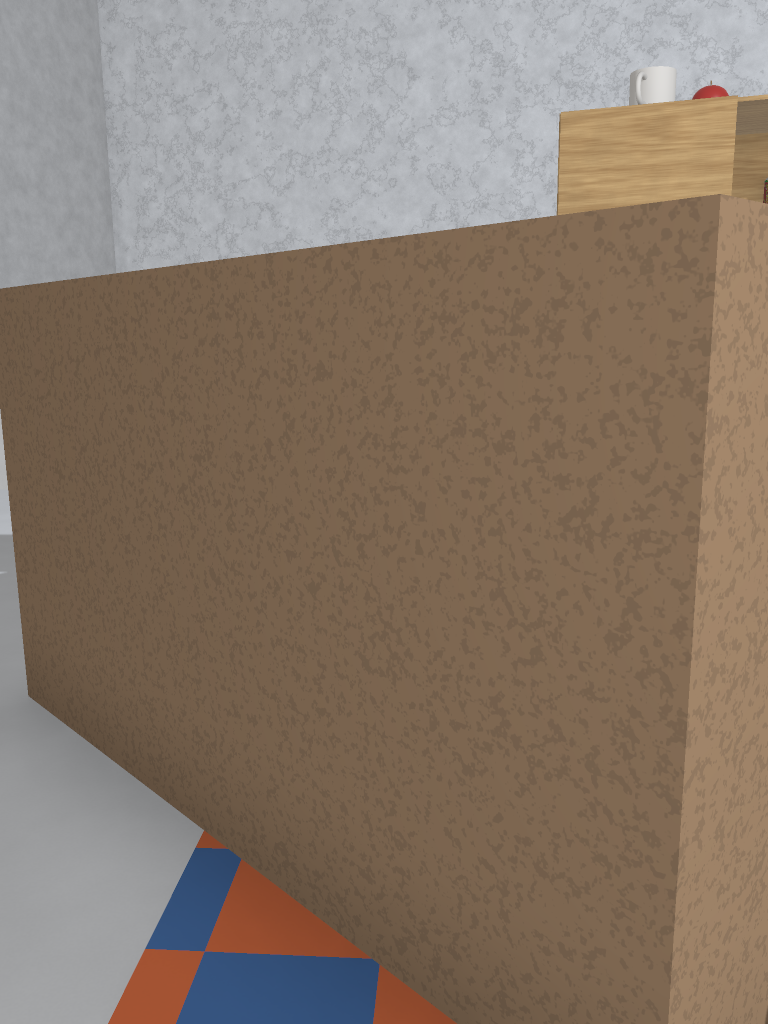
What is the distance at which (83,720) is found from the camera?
1.087 feet

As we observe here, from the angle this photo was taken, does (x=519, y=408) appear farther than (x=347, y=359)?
No

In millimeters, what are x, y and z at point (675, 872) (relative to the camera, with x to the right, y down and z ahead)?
(49, 61, 146)

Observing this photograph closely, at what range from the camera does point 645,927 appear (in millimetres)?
152

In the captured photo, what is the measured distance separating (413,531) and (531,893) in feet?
0.248

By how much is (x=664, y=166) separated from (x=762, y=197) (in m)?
0.343

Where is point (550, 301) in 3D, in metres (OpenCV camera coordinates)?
(0.028, -0.036, 0.148)

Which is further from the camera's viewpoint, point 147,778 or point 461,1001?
point 147,778

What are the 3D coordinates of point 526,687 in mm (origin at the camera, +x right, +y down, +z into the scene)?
(27, 33, 164)

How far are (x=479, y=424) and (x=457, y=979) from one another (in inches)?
4.83

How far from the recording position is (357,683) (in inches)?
7.97

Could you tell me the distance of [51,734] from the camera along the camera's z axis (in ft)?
1.111

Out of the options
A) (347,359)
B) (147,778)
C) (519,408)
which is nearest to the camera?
(519,408)

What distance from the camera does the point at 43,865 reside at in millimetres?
254

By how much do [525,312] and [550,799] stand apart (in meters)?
0.090

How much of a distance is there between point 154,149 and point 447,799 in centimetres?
400.0

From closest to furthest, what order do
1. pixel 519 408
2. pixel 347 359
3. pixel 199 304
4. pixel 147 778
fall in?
pixel 519 408 < pixel 347 359 < pixel 199 304 < pixel 147 778

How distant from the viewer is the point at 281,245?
359.6 cm

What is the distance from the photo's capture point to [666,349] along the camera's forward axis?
0.438 ft

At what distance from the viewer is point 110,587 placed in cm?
29.6

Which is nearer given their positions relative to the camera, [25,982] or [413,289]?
[413,289]

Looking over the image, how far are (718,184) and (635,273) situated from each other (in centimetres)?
157.7

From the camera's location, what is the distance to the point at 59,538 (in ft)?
1.061
